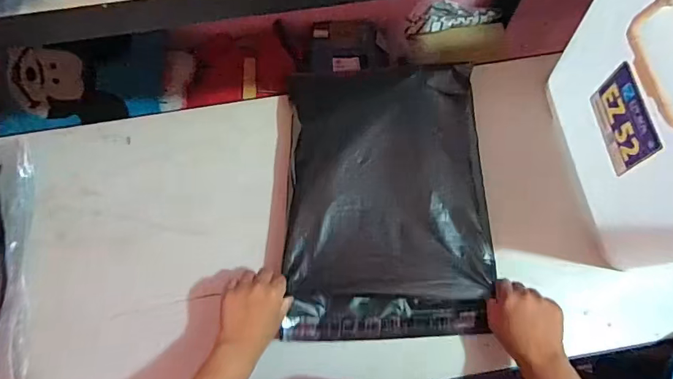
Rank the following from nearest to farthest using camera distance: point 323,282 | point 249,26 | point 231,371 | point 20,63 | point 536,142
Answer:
point 231,371 < point 323,282 < point 536,142 < point 20,63 < point 249,26

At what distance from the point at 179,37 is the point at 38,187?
0.605m

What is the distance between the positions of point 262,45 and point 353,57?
24.9cm

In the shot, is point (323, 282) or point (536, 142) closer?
point (323, 282)

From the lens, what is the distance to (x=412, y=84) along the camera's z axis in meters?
0.652

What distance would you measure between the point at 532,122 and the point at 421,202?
11.05 inches

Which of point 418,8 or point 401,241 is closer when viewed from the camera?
point 401,241

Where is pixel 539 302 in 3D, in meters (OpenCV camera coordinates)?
(0.240, 0.133, 0.519)

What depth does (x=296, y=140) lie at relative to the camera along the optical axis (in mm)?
630

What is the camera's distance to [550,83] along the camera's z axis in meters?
0.671

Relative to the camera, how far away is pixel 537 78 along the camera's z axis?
28.02 inches

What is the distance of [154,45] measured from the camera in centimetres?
108.1

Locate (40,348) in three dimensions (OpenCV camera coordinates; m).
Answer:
(-0.384, 0.206, 0.570)

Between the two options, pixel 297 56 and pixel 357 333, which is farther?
pixel 297 56

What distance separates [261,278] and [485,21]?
100.3 cm

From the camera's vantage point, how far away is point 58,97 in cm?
101.4

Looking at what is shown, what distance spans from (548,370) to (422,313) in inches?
6.33

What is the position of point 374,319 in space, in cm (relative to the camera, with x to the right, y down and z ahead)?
(5.1, 17.4, 58.8)

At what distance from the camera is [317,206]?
1.932 feet

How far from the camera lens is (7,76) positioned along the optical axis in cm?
99.7

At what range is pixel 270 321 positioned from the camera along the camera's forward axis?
511mm

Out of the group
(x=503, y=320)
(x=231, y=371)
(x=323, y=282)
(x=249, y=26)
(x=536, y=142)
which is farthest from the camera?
(x=249, y=26)

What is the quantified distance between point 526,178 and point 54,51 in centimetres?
103.0
